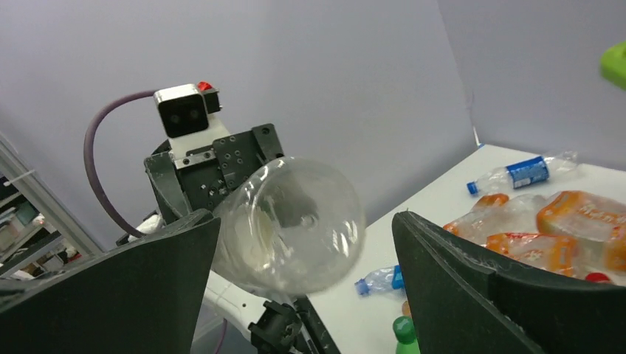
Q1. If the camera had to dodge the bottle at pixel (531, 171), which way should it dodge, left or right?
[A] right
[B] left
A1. [B]

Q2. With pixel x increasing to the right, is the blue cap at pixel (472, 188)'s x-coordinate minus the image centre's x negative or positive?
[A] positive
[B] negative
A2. [A]

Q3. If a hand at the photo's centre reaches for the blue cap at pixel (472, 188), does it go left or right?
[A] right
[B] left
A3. [A]

